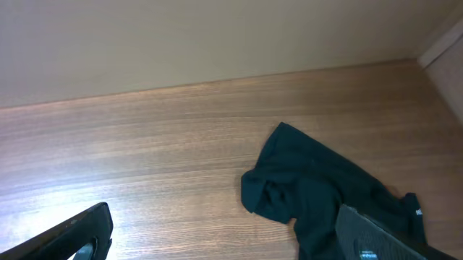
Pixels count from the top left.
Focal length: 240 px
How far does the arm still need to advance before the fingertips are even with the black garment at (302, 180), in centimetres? Approximately 26.9 centimetres
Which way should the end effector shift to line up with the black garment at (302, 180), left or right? Right
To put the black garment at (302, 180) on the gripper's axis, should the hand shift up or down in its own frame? Down
